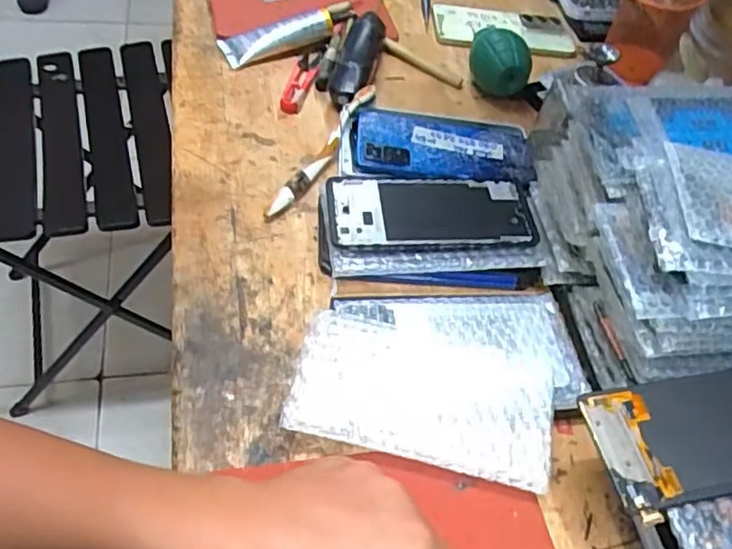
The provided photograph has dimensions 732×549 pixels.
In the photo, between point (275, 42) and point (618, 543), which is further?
point (275, 42)

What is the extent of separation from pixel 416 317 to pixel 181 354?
0.527 feet

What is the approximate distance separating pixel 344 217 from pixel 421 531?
0.257 metres

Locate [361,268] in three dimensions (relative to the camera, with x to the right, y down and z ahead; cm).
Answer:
(-0.3, -0.5, 47.6)

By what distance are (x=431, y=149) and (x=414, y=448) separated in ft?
0.923

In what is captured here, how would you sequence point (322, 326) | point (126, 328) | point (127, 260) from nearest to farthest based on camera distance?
point (322, 326) < point (126, 328) < point (127, 260)

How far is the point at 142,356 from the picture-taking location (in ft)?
3.696

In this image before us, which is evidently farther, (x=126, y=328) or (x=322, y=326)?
(x=126, y=328)

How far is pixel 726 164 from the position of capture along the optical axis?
1.321 feet

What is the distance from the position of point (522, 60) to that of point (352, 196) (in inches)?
10.16

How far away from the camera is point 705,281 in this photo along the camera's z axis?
37.2cm

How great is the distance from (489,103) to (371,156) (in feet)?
0.590

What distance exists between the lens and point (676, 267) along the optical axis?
369 mm

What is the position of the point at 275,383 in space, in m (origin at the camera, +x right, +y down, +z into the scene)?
(-0.059, 0.071, 0.425)

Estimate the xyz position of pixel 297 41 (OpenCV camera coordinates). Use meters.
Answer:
(-0.069, -0.235, 0.654)

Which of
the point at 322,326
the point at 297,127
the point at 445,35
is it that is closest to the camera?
the point at 322,326

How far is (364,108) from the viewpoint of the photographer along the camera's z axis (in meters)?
0.584

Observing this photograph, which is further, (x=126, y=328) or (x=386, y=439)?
(x=126, y=328)

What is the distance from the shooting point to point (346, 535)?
28.9cm

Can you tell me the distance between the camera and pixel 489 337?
0.456m

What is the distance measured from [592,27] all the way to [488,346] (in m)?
0.488

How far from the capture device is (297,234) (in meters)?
0.509

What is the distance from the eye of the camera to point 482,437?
1.321 feet
